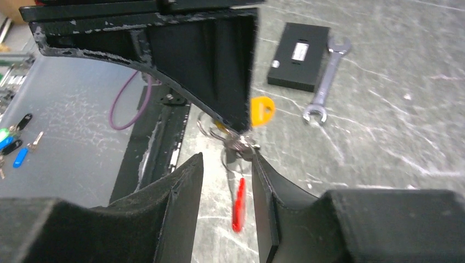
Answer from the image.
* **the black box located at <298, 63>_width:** 104mm.
